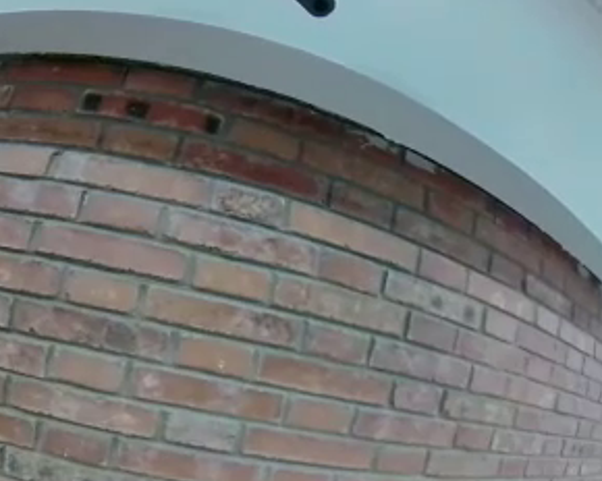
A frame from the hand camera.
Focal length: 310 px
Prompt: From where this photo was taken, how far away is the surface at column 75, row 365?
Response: approximately 0.336m

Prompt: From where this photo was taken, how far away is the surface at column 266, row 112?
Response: approximately 0.515m

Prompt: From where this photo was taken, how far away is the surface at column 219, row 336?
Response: approximately 0.411m

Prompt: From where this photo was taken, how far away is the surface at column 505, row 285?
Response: approximately 0.612m

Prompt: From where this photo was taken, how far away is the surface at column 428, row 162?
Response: approximately 0.599m

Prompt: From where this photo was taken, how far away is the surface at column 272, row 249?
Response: approximately 0.464m

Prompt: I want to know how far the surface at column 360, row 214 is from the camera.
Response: approximately 0.524m

